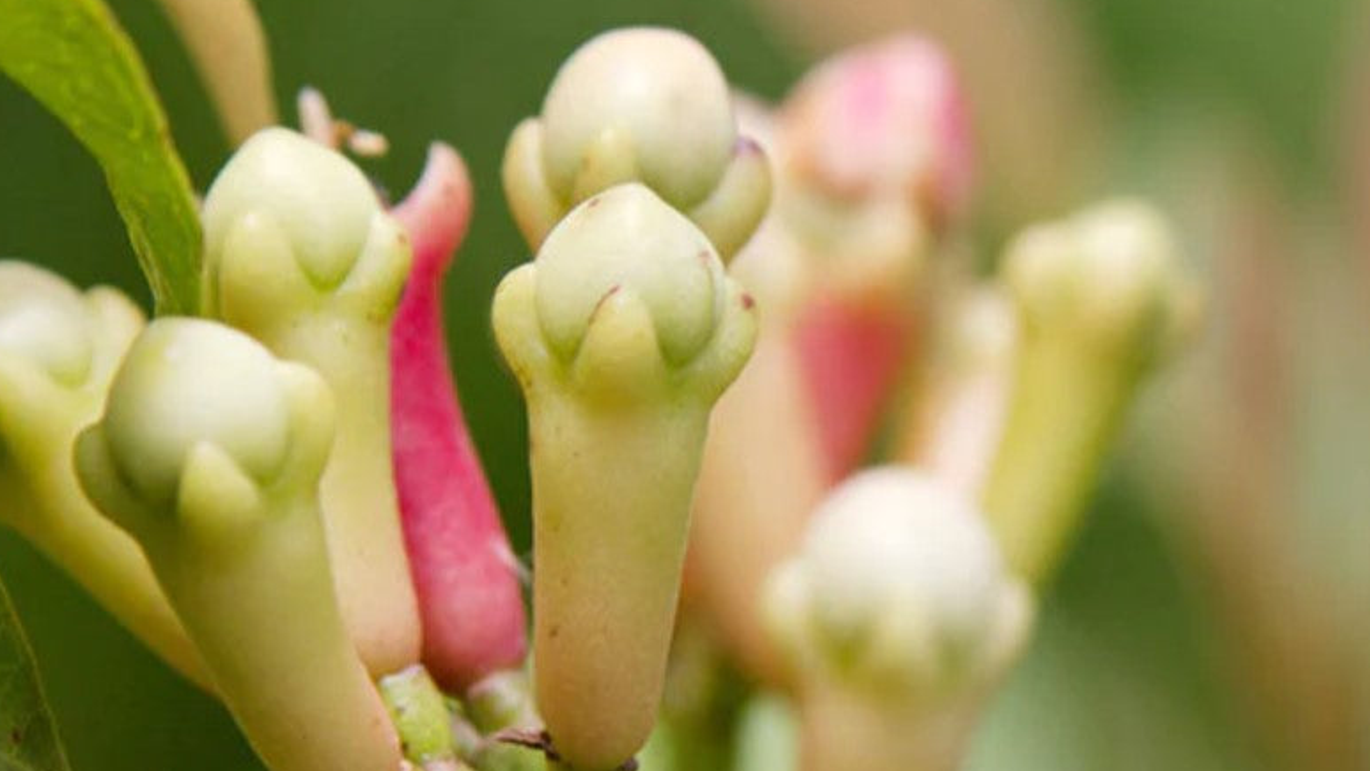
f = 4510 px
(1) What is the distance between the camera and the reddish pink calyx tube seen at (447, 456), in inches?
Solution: The reddish pink calyx tube seen at (447, 456) sits about 4.5 inches away.
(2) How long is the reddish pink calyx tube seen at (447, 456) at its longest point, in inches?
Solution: Roughly 0.5 inches.
